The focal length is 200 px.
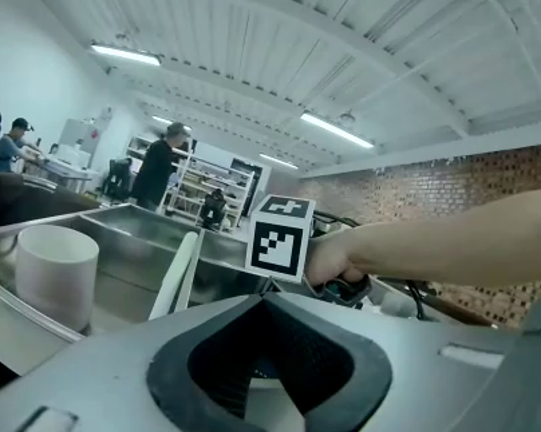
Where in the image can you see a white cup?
(56,270)

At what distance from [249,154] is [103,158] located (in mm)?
3251

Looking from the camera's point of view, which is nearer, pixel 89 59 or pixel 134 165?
pixel 89 59

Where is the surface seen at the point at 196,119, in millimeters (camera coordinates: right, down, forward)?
(-1553, -2007, 3734)

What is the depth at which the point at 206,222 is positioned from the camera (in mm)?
3844

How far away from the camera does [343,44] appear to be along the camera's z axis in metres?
1.33

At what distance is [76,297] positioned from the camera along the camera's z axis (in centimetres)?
12.9

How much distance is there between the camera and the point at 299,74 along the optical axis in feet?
7.05

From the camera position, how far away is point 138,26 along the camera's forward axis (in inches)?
63.62

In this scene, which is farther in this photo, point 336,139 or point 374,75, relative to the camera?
point 336,139

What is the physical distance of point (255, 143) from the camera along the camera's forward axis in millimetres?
3985

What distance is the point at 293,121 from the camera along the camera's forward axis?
3341 mm

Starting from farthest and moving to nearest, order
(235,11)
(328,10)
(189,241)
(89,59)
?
(89,59)
(235,11)
(328,10)
(189,241)

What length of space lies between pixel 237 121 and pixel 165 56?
5.928 ft

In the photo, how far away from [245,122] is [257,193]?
4.789 feet

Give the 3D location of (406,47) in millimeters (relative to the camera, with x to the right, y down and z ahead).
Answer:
(1260, -1428, 1246)

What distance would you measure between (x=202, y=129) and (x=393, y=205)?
147.60 inches

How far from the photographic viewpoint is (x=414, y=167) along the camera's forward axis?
2.58 m
